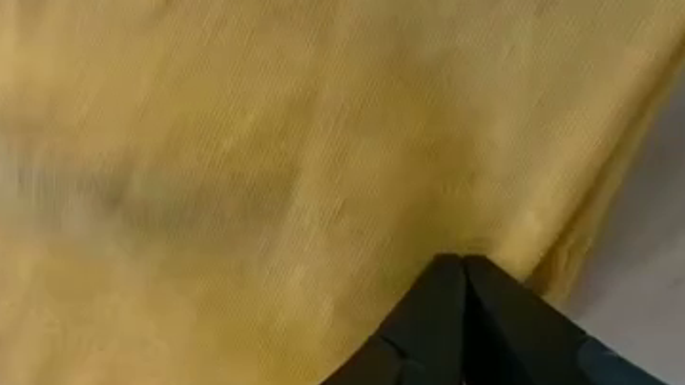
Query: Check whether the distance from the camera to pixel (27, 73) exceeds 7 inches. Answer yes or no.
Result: no
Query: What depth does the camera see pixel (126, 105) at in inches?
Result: 4.3
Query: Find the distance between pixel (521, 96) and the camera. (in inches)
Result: 3.7
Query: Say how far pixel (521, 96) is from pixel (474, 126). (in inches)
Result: 0.3
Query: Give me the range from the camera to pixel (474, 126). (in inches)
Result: 3.8
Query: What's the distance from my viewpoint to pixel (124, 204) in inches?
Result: 4.3
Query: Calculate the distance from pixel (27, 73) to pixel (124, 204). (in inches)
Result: 1.1
